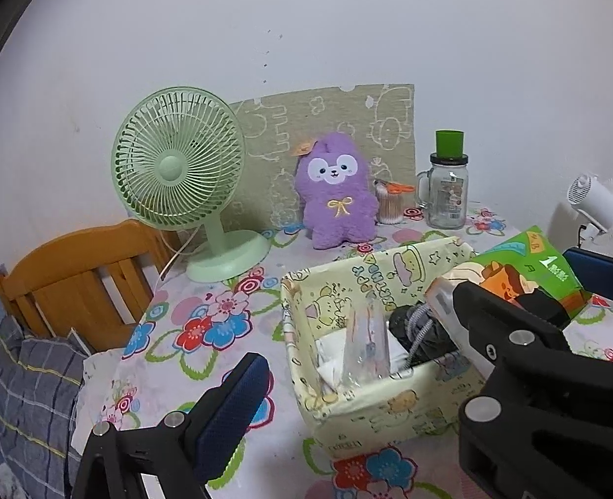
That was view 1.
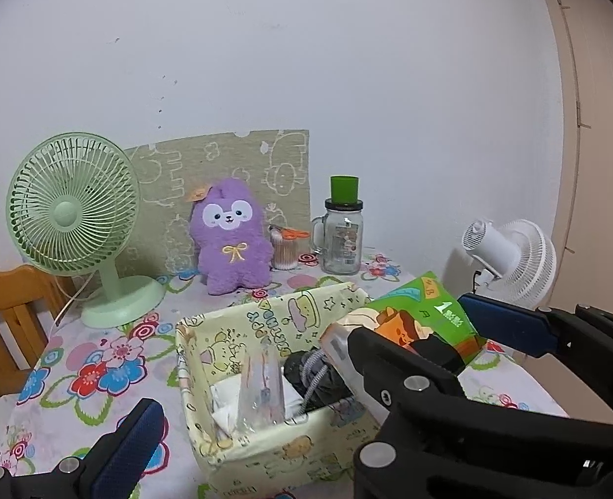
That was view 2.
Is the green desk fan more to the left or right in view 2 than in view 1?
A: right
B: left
B
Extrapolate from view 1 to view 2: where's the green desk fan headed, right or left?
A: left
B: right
A
